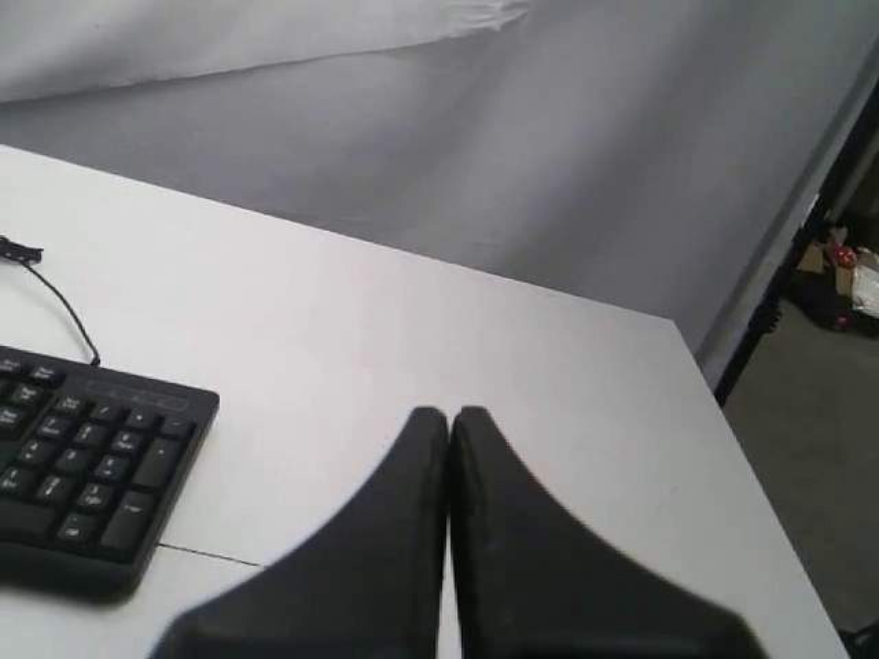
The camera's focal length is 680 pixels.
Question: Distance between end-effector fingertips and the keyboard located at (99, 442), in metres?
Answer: roughly 0.303 metres

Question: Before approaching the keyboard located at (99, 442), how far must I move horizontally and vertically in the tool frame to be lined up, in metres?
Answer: left by 0.178 metres, down by 0.122 metres

